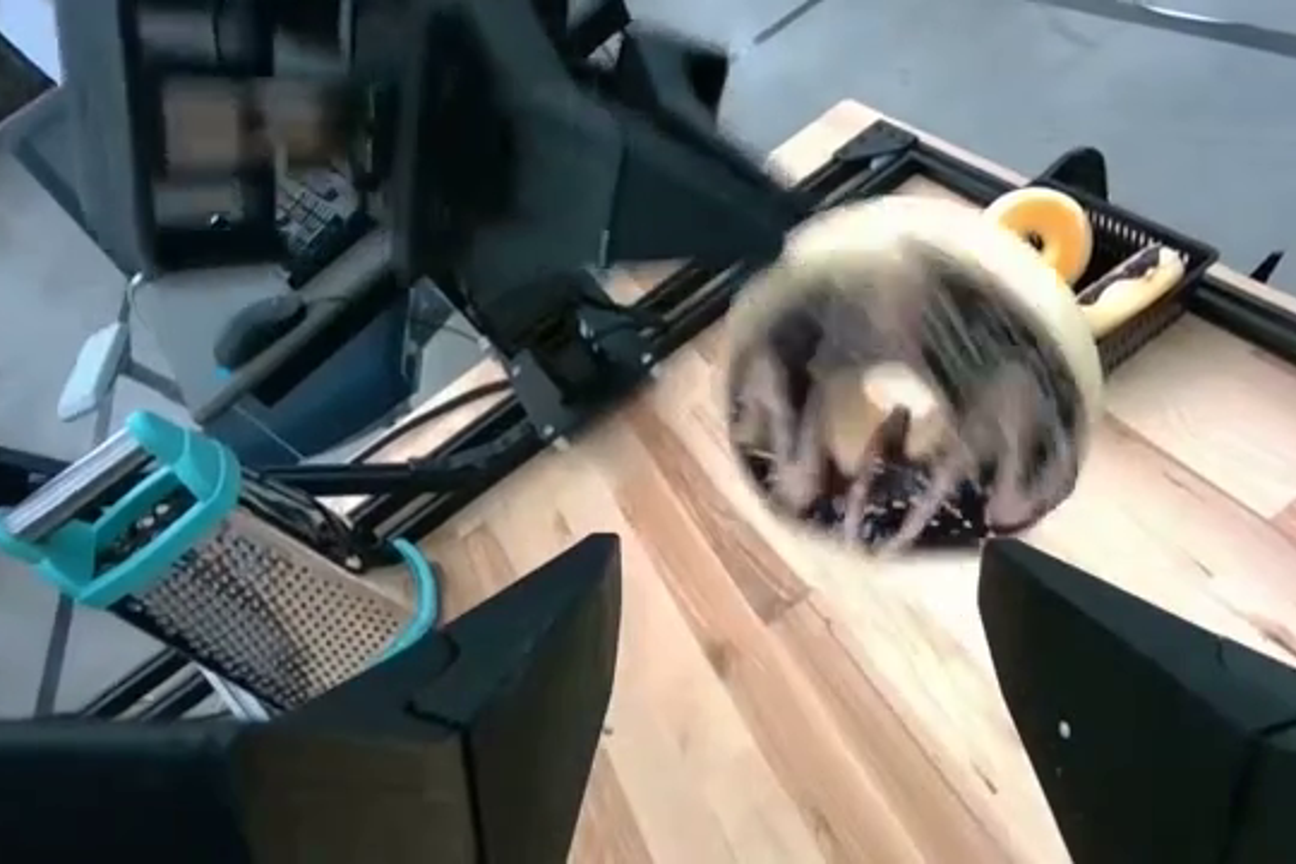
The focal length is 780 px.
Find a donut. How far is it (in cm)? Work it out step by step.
Pixel: (1035, 212)
Edges: (1012, 193), (1089, 258)
Apparent size = √((1089 - 1012)² + (258 - 193)²) = 101 px
Actual size ≈ 6.8 cm
Distance = focal length · actual size / apparent size = 780 · 6.8 / 101 = 52.5 cm
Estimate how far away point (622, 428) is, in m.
0.687
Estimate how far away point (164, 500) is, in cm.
50.5
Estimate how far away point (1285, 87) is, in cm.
188.4
